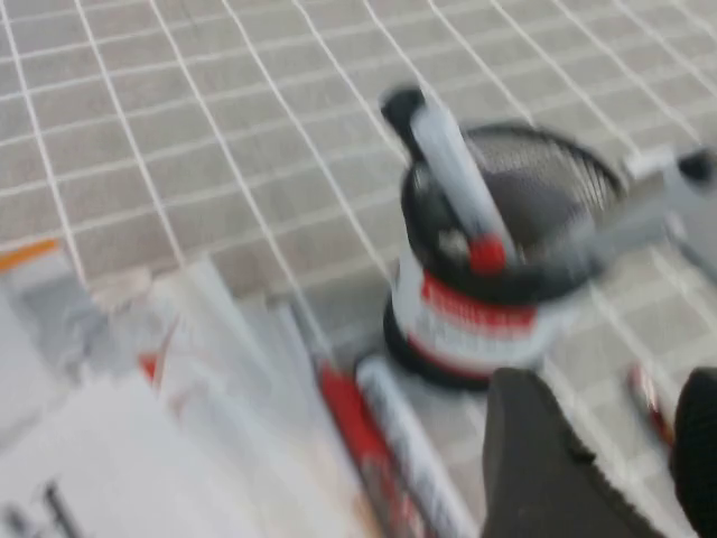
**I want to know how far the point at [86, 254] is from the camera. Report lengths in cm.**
35.4

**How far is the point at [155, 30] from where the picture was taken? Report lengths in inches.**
18.7

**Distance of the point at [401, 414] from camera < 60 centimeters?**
yep

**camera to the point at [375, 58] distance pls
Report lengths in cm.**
47.3

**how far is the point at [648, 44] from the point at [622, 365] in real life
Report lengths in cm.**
28.7

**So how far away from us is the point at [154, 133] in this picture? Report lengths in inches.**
16.2

